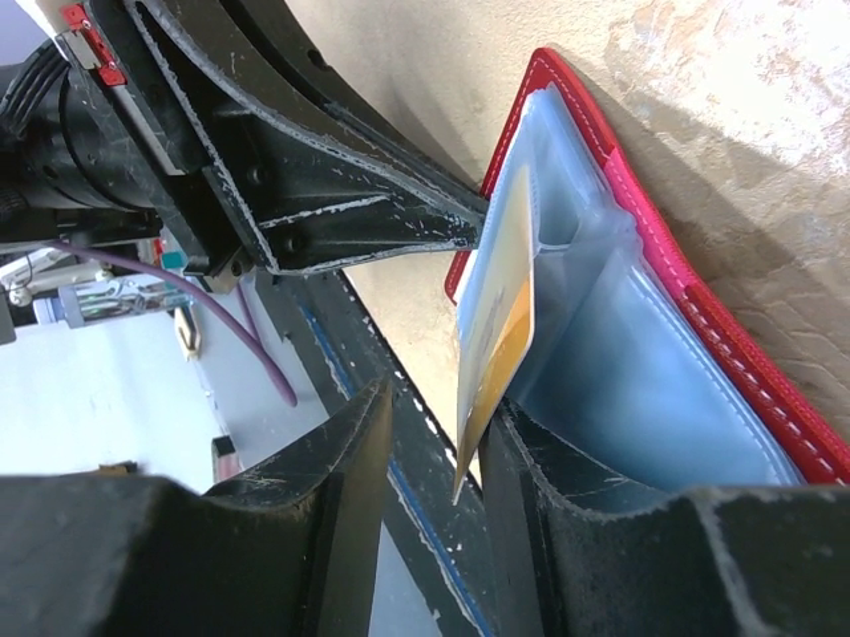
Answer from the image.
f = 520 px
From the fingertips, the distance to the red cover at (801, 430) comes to 8.9 cm.
